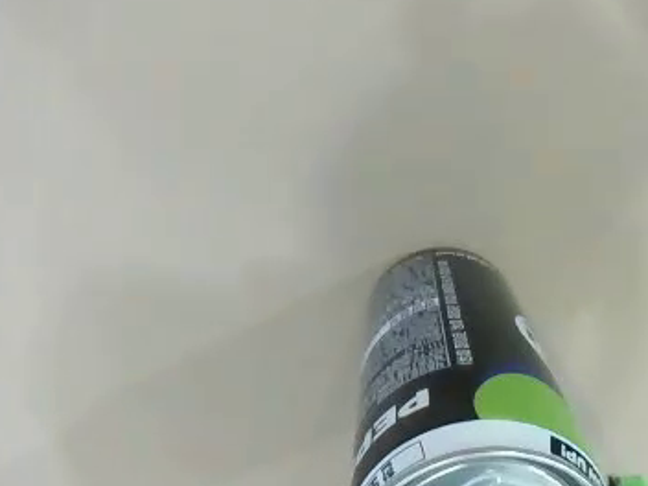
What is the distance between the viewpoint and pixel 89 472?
0.923 ft

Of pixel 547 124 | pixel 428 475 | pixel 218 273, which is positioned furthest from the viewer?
pixel 218 273

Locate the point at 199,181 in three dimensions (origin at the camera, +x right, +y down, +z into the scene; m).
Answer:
(-0.046, -0.023, 0.243)

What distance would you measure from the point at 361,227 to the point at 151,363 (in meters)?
0.102

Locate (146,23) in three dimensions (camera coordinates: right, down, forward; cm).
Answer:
(-6.6, -8.0, 23.0)

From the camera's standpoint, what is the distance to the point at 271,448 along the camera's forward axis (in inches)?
10.59

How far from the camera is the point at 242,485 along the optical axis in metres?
0.275

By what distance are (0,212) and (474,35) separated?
0.639 feet

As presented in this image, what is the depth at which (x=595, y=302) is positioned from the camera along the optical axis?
0.240 meters

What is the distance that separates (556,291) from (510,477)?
143 millimetres

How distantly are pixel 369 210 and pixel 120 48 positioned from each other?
0.110 m

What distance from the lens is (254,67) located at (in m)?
0.231

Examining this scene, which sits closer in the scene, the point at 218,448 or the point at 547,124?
the point at 547,124

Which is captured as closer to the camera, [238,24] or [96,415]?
[238,24]

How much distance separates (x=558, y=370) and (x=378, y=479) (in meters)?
0.156

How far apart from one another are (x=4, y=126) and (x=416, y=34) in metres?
0.162

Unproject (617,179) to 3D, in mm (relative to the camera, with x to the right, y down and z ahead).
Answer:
(107, -26, 228)

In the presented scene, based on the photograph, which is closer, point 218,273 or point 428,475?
point 428,475

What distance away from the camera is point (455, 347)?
0.486 feet

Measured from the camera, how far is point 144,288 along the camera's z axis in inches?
10.07

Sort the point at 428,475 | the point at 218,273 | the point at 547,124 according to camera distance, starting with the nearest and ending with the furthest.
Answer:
the point at 428,475 < the point at 547,124 < the point at 218,273

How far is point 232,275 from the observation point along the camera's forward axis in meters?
0.251

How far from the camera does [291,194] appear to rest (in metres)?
0.241
